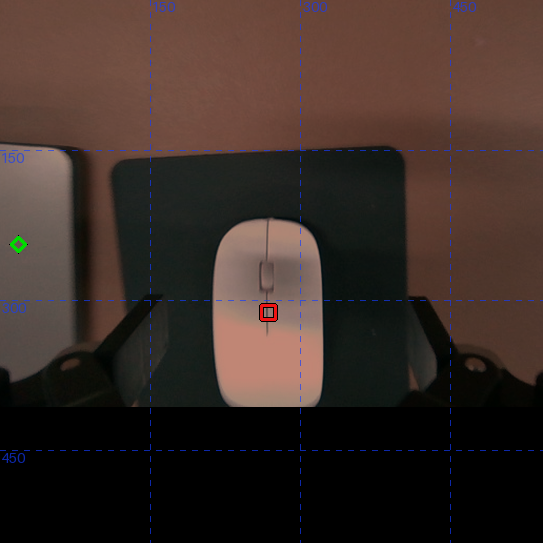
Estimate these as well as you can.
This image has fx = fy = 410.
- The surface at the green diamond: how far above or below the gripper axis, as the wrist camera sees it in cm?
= up 1.4
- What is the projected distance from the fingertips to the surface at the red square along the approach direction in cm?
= 5.2
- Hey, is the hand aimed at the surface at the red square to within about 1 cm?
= nope
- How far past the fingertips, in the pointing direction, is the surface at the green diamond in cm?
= 5.6
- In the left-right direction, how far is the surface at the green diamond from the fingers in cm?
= left 14.9
